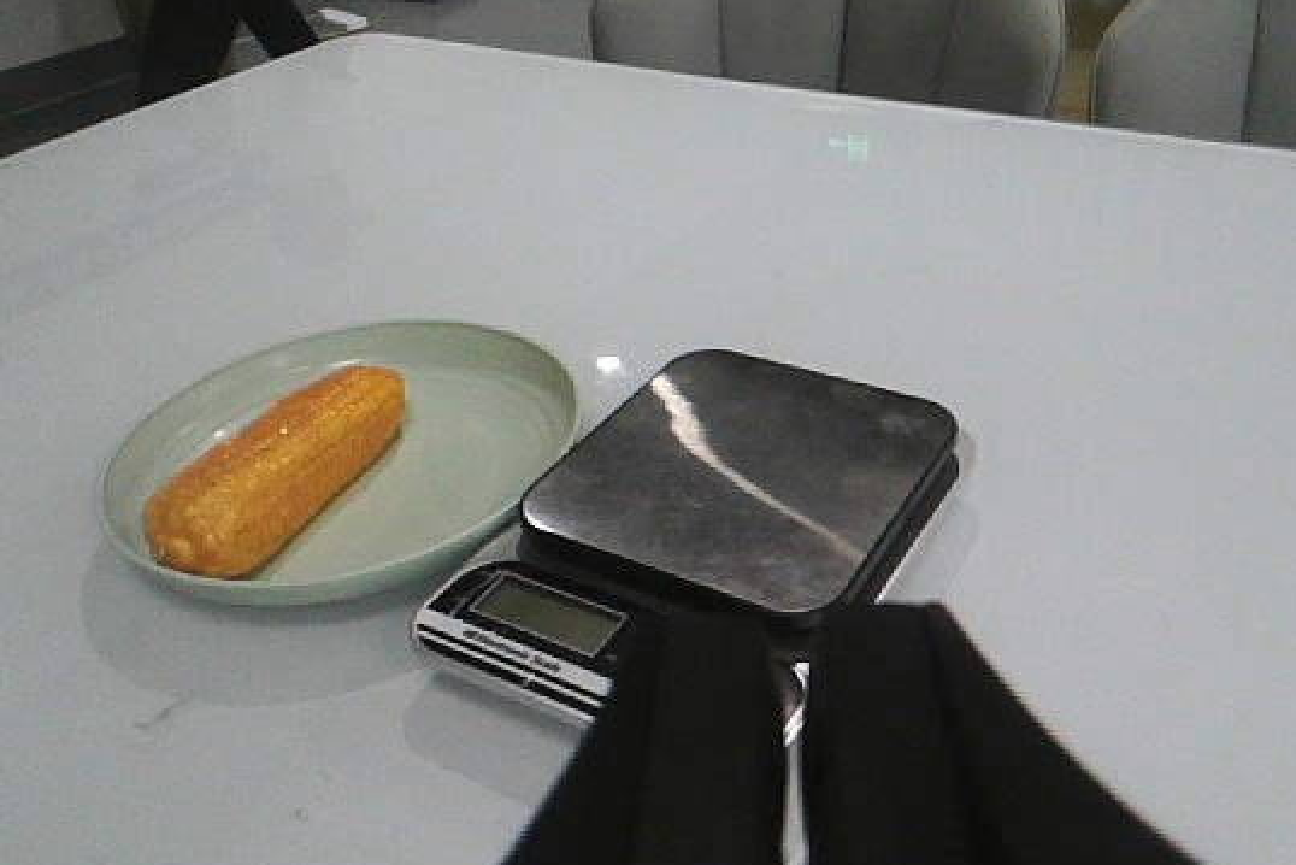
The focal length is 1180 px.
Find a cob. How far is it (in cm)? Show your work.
Pixel: (254, 490)
Edges: (161, 561), (402, 380)
Apparent span = √((402 − 161)² + (561 − 380)²) = 301 px
True span ≈ 12.7 cm
Distance = focal length × true span ÷ apparent span = 1180 × 12.7 ÷ 301 = 49.8 cm
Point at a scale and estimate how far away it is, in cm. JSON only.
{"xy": [757, 485], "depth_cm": 45.0}
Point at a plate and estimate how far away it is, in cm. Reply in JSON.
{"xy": [490, 422], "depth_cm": 55.3}
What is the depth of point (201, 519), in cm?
44.5
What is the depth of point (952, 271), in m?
0.68
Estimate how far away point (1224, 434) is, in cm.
53.4
